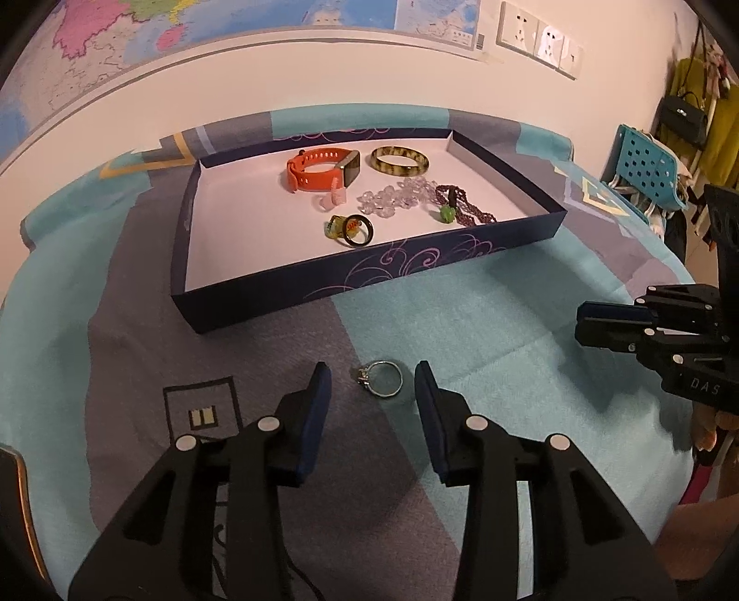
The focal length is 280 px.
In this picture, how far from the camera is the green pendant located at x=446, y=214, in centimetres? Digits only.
20.9
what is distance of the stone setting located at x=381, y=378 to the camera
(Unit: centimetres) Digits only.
13.2
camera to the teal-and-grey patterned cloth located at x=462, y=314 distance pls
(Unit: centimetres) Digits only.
16.0
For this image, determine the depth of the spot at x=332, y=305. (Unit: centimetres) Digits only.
15.7
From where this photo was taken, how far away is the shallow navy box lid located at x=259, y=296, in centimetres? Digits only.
13.5
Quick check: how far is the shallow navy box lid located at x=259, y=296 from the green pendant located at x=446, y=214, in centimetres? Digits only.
15.0
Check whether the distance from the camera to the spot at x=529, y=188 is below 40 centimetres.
yes
